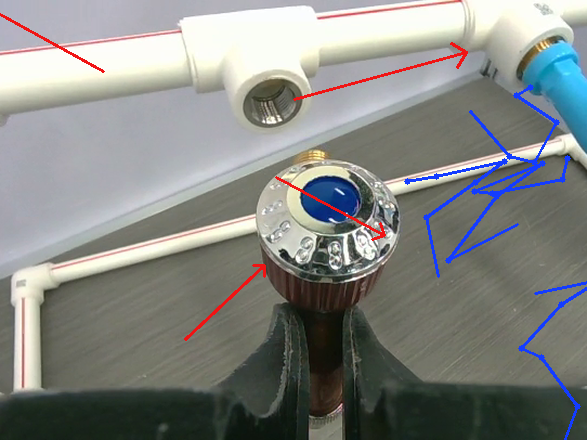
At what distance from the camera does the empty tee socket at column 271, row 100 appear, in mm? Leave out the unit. 200
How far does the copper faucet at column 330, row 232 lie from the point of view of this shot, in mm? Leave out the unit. 104
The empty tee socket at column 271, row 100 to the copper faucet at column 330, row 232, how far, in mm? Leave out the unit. 122
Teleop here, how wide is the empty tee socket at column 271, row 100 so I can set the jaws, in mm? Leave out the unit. 28
